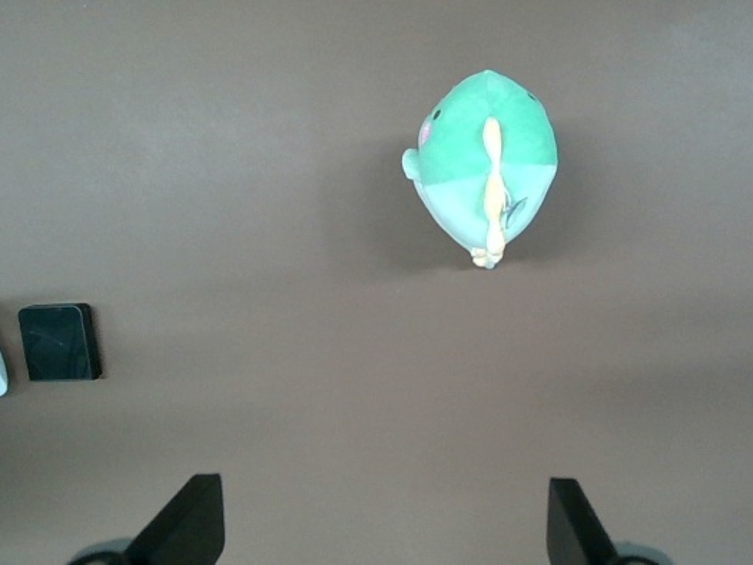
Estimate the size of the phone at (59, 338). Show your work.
Physical size ≈ 8.1 cm
Opposite edges: (57, 305), (62, 379)
Size in the image = √((62 − 57)² + (379 − 305)²) = 74 px
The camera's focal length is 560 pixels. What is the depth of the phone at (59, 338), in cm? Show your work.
Distance from the camera = focal length × physical size ÷ size in the image = 560 × 8.1 ÷ 74 = 61.3 cm
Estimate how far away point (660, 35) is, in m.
0.53
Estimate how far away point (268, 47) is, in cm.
54.5
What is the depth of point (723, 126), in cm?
53.9
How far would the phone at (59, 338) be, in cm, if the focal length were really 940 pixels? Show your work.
Distance from the camera = focal length × physical size ÷ size in the image = 940 × 8.1 ÷ 74 = 102.9 cm
